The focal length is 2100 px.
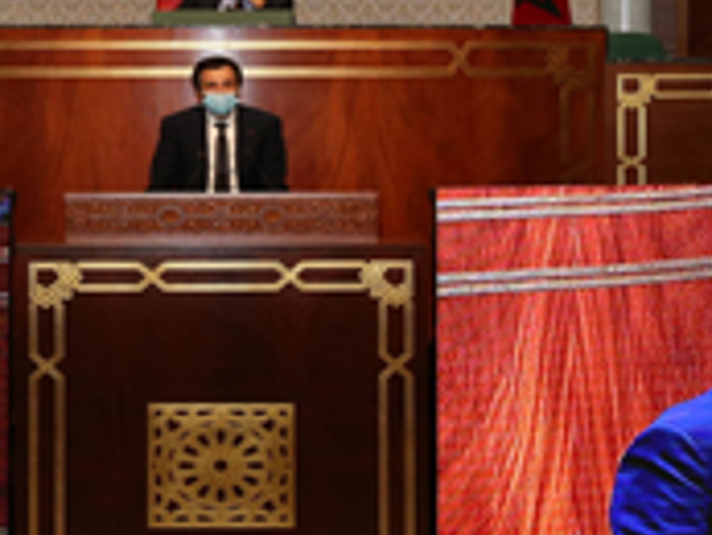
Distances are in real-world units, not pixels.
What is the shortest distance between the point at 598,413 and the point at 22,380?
1270 millimetres

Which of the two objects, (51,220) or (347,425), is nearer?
(347,425)

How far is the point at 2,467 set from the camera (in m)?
4.59

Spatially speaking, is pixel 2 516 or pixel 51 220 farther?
pixel 51 220

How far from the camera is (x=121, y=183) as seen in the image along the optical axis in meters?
7.07

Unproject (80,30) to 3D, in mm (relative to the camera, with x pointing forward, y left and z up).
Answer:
(7062, 938, 803)

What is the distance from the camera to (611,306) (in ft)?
15.4

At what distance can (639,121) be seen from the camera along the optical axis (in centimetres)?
737

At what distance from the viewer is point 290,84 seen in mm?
7129

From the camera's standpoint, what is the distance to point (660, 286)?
4711mm

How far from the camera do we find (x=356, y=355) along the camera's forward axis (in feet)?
15.2

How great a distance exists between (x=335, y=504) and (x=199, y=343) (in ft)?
1.51

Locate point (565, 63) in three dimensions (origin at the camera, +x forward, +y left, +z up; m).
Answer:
(7.27, -0.72, 0.70)

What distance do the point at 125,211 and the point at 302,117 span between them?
7.69 ft

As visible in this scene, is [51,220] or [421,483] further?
[51,220]

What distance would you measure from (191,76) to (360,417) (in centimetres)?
262

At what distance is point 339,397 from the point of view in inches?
183

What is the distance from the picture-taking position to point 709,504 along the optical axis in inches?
186

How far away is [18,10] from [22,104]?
14.6 feet

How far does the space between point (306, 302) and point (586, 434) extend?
681 millimetres

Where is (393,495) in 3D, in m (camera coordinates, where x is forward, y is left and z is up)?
(4.65, -0.08, -0.50)
